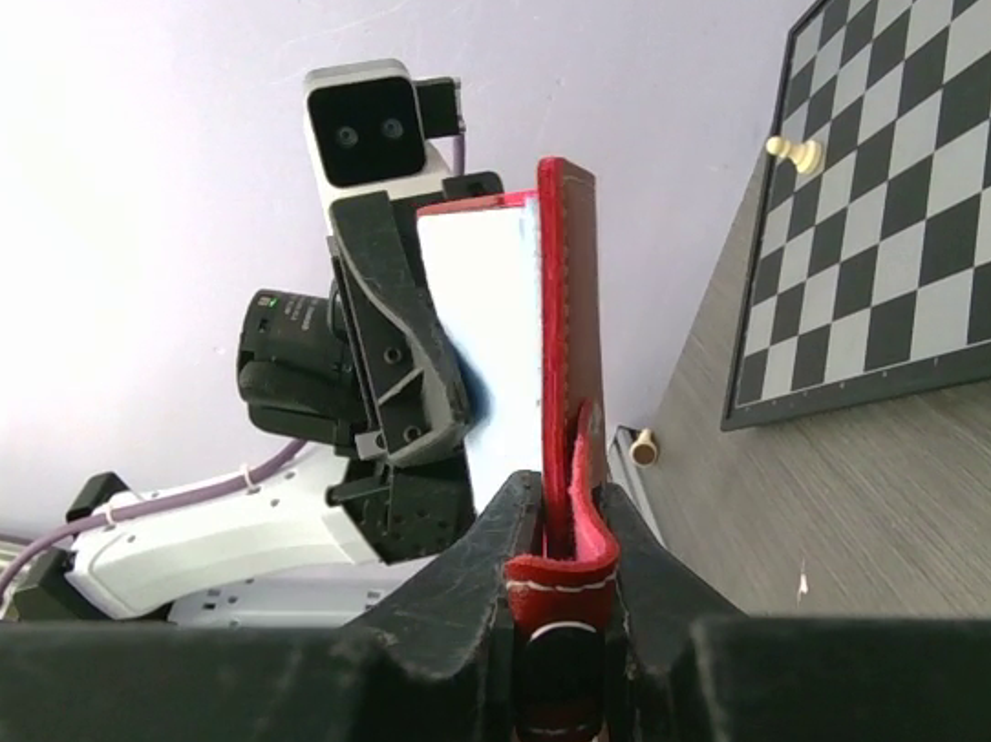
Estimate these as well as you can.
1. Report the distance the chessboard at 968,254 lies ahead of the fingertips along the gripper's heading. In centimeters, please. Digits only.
18.2
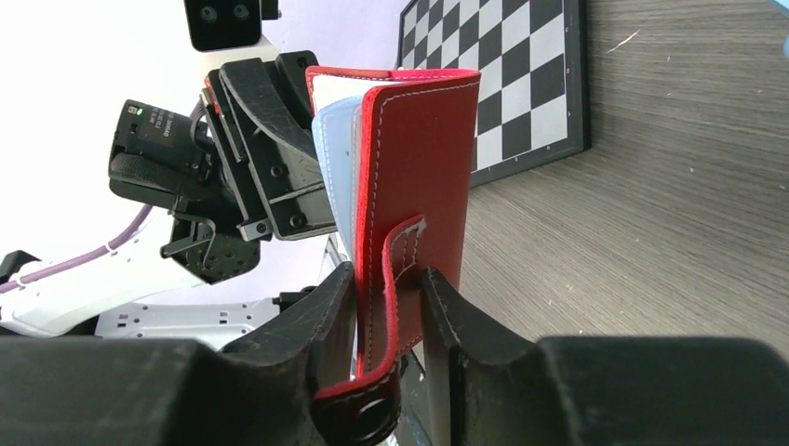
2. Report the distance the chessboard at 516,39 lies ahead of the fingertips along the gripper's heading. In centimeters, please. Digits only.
28.2
